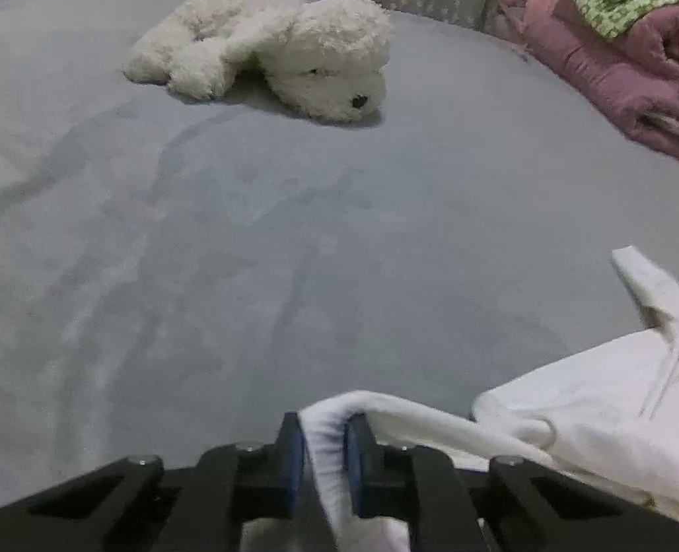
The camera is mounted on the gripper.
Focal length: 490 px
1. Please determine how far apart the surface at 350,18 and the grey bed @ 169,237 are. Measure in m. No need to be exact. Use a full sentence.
The distance separating the surface at 350,18 and the grey bed @ 169,237 is roughly 0.27 metres.
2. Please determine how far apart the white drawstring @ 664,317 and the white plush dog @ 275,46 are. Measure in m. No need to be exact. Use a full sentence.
The distance separating the white drawstring @ 664,317 and the white plush dog @ 275,46 is roughly 0.38 metres.
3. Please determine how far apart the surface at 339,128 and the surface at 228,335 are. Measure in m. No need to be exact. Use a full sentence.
The distance separating the surface at 339,128 and the surface at 228,335 is roughly 0.27 metres.
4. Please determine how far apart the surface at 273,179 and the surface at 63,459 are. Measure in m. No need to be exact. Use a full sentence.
The distance separating the surface at 273,179 and the surface at 63,459 is roughly 0.23 metres.
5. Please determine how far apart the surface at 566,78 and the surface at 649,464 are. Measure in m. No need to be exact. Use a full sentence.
The distance separating the surface at 566,78 and the surface at 649,464 is roughly 1.05 metres.
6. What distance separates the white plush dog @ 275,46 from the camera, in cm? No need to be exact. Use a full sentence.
In camera coordinates, the white plush dog @ 275,46 has a depth of 40 centimetres.
